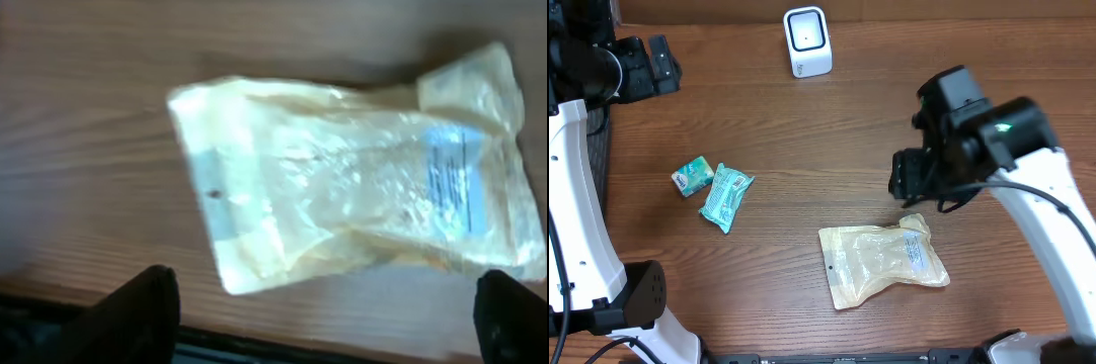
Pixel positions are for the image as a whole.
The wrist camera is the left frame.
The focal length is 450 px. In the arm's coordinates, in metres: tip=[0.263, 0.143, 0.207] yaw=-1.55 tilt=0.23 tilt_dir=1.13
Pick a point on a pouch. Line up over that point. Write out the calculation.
Pouch: at (362, 204)
Spot straight below the gripper: (399, 76)
Gap right in the picture ≈ -0.017 m
Gap up in the picture ≈ -0.074 m
Picture right, in the arm's axes = (cos(yaw), sin(yaw)) = (cos(-1.55), sin(-1.55)) = (0.021, -1.000)
Picture up, in the arm's axes = (-sin(yaw), cos(yaw)) = (1.000, 0.021)
Move = gap right × picture right + gap up × picture up = -0.017 × (0.021, -1.000) + (-0.074) × (1.000, 0.021) = (-0.074, 0.015) m
Goal = tip + move = (0.263, 0.143) + (-0.074, 0.015) = (0.189, 0.158) m
Length of the move = √((-0.074)² + 0.015²) = 0.076 m
Lined up to begin with (within 0.02 m)? 0.076 ≥ 0.02, so no
